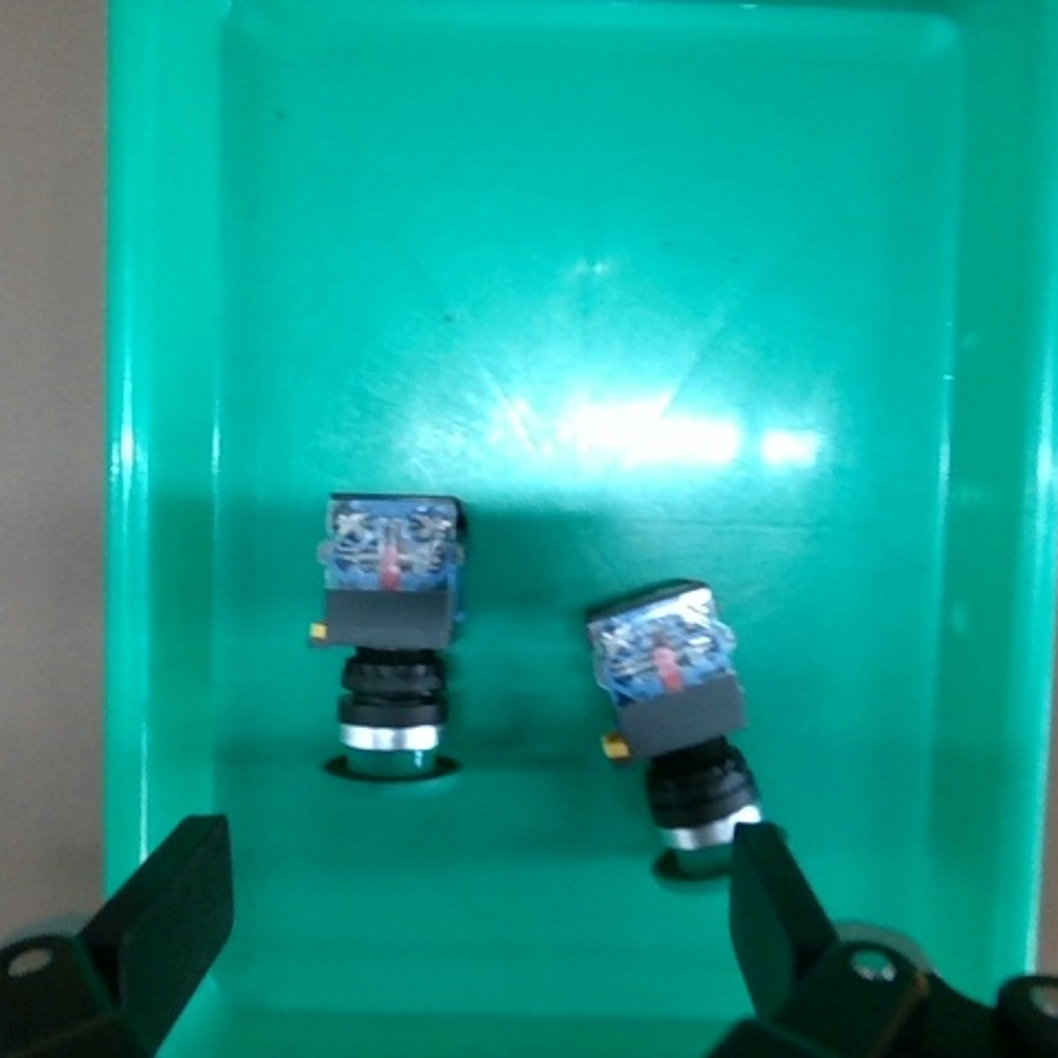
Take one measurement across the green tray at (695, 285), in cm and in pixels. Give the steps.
Physical size ≈ 24.8 cm
Opposite edges: (109, 527), (1056, 527)
Size in pixels = 1056 - 109 = 947 px
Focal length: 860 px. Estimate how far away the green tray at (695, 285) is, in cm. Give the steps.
Depth = focal length × physical size / size in pixels = 860 × 24.8 / 947 = 22.5 cm
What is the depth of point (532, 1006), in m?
0.252
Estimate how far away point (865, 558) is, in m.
0.247
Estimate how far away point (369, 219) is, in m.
0.242
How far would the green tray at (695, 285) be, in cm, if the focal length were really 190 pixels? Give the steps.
Depth = focal length × physical size / size in pixels = 190 × 24.8 / 947 = 5.0 cm
